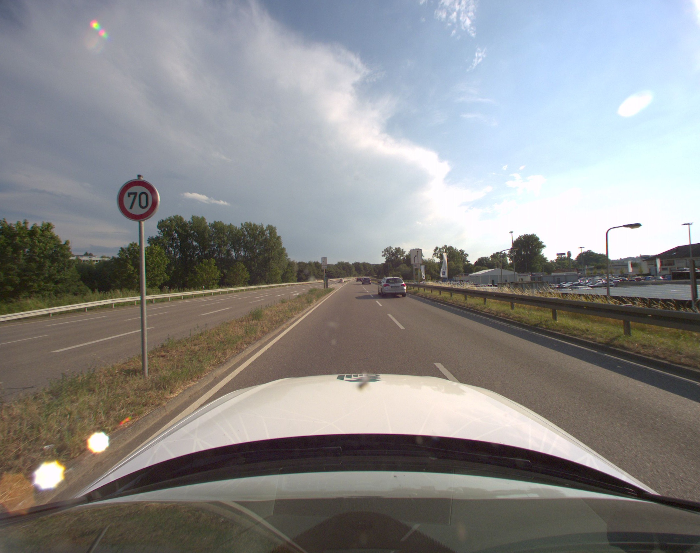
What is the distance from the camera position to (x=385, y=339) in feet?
21.0

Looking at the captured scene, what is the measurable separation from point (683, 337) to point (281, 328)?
9.15 m

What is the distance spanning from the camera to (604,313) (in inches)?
224

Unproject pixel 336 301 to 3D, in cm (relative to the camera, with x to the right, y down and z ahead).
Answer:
(-117, 165, 1644)

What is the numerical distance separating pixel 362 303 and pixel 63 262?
107 feet

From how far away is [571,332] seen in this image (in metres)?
6.11

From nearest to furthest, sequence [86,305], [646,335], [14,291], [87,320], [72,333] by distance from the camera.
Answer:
[646,335] → [72,333] → [87,320] → [86,305] → [14,291]

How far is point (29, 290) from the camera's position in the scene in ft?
90.6

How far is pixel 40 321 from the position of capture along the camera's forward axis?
14723mm

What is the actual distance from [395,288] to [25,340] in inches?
649

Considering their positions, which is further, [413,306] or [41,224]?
[41,224]

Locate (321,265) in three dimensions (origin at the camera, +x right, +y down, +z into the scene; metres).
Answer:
(-3.67, -1.06, 29.12)

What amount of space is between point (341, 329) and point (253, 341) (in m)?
2.52

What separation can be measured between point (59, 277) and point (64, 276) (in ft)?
6.28

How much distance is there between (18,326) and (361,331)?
1768cm

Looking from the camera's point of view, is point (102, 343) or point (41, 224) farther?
point (41, 224)

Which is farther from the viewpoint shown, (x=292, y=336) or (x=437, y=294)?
(x=437, y=294)

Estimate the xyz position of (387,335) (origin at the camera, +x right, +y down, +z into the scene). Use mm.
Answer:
(848, 1547, 6765)

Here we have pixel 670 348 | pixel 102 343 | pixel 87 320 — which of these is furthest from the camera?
pixel 87 320

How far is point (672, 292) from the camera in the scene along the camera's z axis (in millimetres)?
13128

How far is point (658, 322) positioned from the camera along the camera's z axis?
4703 millimetres

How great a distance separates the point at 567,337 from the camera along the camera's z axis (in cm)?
600

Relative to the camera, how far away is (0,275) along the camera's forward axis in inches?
932
